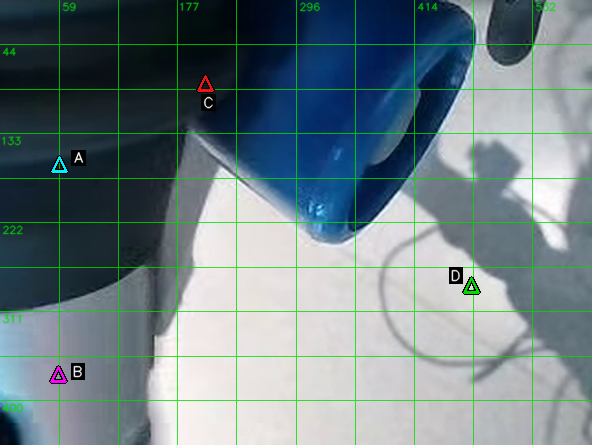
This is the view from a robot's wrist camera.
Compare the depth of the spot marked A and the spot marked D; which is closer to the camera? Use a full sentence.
Depth-wise, of the spot marked A and the spot marked D, the nearer is the spot marked A.

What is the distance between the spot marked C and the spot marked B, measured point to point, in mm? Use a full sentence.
As the crow flies, the spot marked C to the spot marked B is 46 mm.

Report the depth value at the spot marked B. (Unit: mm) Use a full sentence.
The distance between the lens and the spot marked B is 87 mm.

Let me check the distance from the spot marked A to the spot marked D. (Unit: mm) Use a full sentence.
The direct distance between the spot marked A and the spot marked D works out to 499 mm.

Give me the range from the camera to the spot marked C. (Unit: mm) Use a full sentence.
The spot marked C appears at a camera distance of 71 mm.

